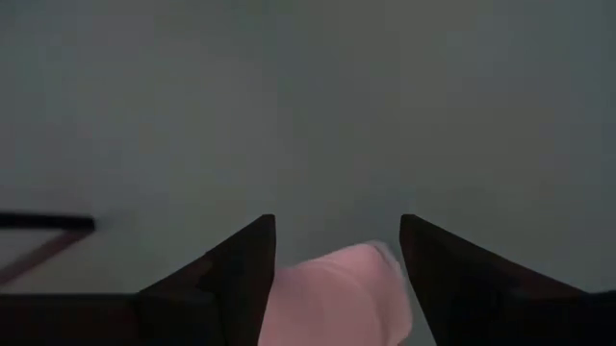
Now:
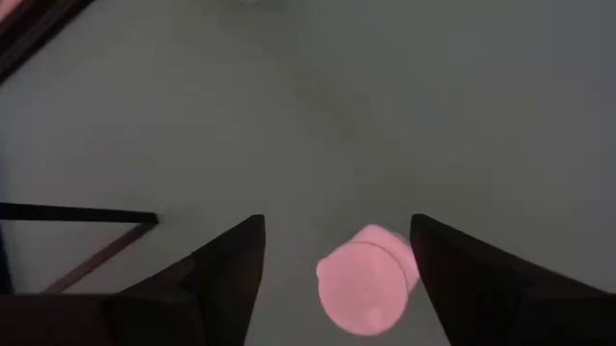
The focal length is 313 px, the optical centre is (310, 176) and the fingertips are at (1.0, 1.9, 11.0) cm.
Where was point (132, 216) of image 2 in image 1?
[62, 222]
